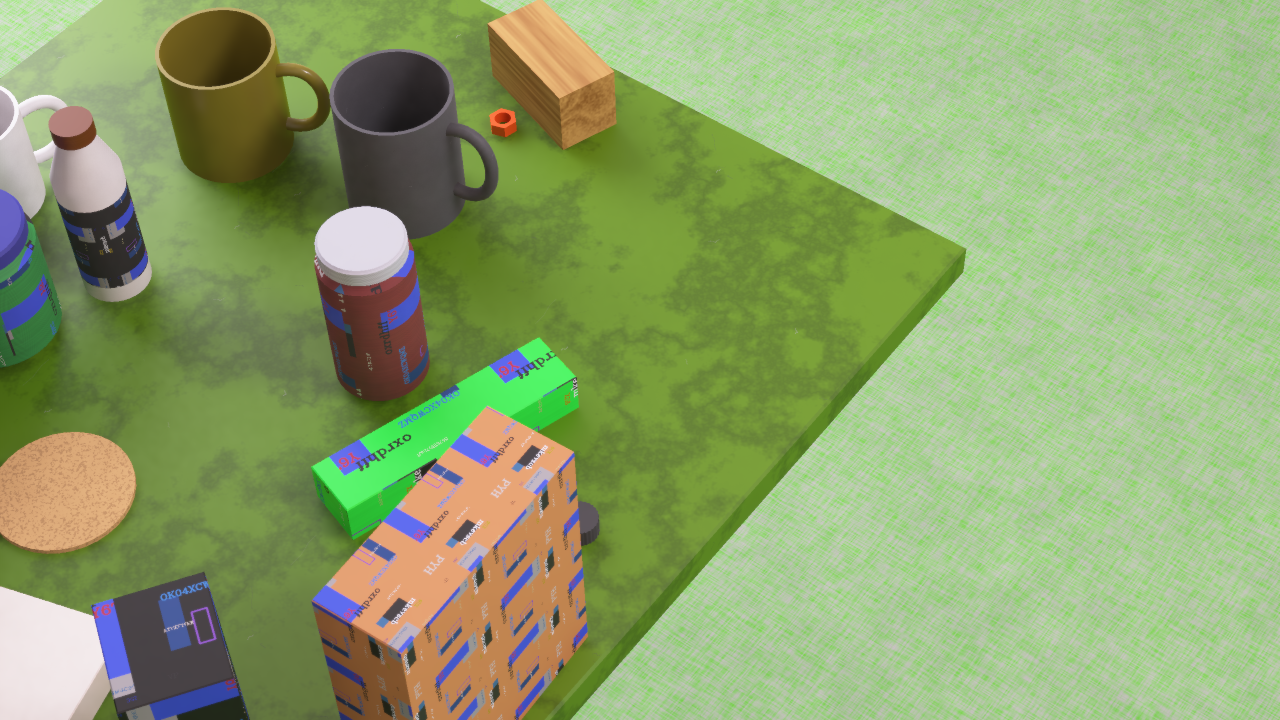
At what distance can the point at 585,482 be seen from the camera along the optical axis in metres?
1.525

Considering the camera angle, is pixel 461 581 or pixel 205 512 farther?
pixel 205 512

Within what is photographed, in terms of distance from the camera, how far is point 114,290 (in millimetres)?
1629

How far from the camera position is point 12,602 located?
4.723 feet

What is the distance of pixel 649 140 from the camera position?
173.0 centimetres

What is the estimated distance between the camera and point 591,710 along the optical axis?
2249 mm

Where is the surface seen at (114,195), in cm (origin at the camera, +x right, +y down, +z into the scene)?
(-36.7, -11.5, 156.6)

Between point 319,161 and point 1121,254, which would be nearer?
point 319,161

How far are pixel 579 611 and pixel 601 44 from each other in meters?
1.557

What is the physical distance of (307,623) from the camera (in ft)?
4.785

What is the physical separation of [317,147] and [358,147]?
0.139 m

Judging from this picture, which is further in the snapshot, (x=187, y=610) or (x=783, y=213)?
(x=783, y=213)

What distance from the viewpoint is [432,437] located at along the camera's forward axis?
4.951ft

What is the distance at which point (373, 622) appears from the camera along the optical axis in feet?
4.009

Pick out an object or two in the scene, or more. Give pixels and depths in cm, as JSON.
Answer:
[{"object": "nut", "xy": [503, 117], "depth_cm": 174.3}, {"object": "jar", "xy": [371, 303], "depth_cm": 148.6}]

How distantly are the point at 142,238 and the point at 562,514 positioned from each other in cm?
47.6

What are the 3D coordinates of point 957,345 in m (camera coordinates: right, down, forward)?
(0.359, -0.016, 2.538)

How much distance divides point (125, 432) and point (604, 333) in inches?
13.50
